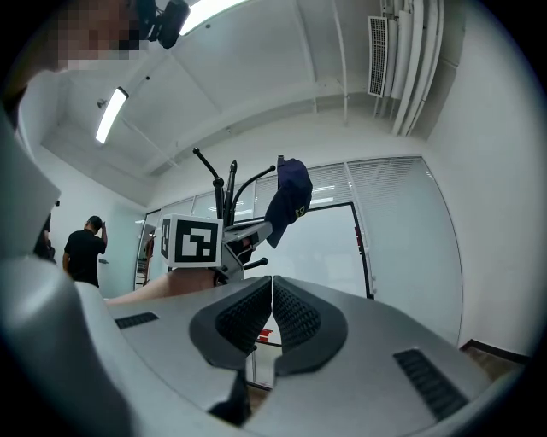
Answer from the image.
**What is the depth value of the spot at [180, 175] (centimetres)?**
231.4 centimetres

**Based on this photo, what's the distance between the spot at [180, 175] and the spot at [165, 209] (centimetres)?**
77.6 centimetres

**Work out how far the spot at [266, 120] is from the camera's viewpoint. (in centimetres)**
197.0 centimetres

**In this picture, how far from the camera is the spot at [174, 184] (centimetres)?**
227.5 centimetres

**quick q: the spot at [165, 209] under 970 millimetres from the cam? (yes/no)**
no

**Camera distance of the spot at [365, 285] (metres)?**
0.600 metres

